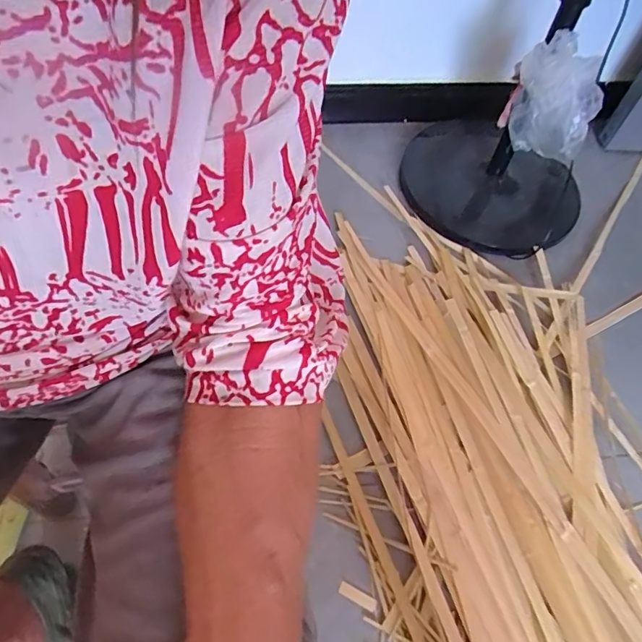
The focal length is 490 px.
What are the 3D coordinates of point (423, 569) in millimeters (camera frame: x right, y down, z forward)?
(135, 327, 650)

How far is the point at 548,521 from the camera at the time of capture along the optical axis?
0.682 metres

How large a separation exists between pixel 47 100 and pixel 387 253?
33.04 inches

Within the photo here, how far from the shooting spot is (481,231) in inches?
42.96

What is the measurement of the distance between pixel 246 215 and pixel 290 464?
0.408 feet

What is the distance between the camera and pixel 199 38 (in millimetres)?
156

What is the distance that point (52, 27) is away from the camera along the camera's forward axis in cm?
16.6

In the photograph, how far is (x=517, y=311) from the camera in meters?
0.875

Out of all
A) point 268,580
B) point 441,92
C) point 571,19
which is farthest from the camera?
point 441,92

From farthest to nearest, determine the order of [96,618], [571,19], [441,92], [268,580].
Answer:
[441,92], [571,19], [96,618], [268,580]

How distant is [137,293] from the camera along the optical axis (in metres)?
0.253

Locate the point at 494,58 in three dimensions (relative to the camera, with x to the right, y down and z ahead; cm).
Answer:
(34.6, -52.1, 98.2)

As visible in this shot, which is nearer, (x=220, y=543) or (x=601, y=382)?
(x=220, y=543)

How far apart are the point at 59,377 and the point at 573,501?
2.247 ft

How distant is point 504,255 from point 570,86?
0.327 m

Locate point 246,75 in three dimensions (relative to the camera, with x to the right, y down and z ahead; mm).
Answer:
(-27, -90, 180)

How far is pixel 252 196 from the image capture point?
20.7 centimetres

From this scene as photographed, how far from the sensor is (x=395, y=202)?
102.7cm

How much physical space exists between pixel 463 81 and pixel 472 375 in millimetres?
657

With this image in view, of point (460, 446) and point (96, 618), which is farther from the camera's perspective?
point (460, 446)

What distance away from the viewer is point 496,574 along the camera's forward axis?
0.652 metres

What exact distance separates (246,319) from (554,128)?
2.769ft
